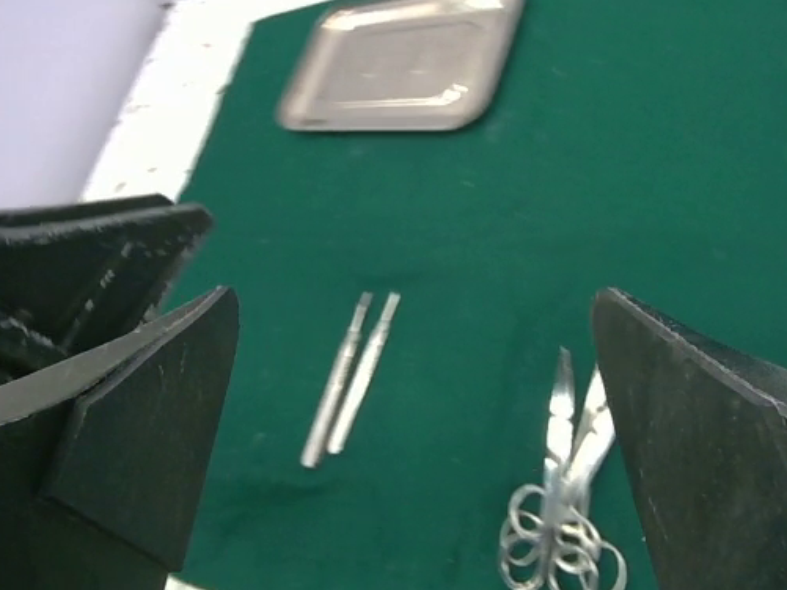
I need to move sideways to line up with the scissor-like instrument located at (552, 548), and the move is 8 cm to the right.
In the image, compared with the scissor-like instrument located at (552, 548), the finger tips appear higher.
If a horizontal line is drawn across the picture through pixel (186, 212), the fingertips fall below it.
